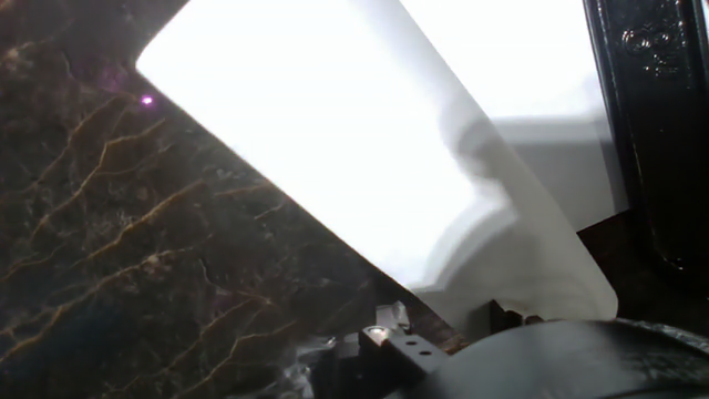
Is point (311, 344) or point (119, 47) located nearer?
point (119, 47)

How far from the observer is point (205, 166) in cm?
30.3

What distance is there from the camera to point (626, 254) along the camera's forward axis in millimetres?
282

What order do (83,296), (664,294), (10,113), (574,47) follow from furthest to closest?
(83,296), (10,113), (664,294), (574,47)

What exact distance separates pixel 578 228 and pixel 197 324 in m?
0.242

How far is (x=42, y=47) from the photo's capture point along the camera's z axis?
0.298 m

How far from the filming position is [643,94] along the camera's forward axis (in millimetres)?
253

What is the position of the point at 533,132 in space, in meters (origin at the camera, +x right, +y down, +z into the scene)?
(0.092, -0.037, 0.268)

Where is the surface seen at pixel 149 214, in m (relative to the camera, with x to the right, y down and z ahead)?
(-0.133, 0.007, 0.315)

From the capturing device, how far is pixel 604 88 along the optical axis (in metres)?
0.257

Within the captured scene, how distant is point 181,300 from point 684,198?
300mm

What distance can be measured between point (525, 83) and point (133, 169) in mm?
234

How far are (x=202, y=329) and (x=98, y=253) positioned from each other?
8.3 centimetres

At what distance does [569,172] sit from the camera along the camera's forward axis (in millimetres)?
271

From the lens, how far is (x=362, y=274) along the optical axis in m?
0.306

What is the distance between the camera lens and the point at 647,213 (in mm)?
267

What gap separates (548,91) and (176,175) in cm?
21.9

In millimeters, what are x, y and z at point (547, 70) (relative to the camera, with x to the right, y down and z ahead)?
(96, -68, 259)

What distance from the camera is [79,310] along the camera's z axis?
0.339 m

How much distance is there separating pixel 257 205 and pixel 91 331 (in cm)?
15.2

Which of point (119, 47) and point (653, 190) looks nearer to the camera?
point (653, 190)

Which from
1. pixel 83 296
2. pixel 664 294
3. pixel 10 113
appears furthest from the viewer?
pixel 83 296

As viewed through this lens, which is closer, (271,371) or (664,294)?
(664,294)
